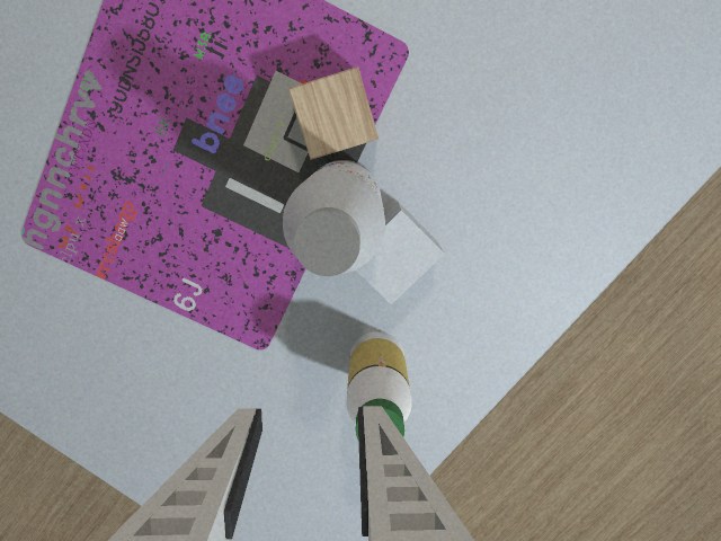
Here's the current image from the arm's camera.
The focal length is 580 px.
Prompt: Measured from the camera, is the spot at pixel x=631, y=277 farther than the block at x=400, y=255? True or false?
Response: true

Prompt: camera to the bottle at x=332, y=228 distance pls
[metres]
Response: Depth: 0.261 metres.

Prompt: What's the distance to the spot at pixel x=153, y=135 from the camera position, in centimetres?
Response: Close to 42.7 centimetres.

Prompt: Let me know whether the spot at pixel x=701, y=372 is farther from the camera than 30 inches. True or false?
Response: true

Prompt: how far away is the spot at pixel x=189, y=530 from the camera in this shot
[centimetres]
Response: Roughly 9.9 centimetres from the viewpoint.

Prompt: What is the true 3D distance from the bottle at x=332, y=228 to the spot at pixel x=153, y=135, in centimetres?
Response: Around 23.2 centimetres, point to point.

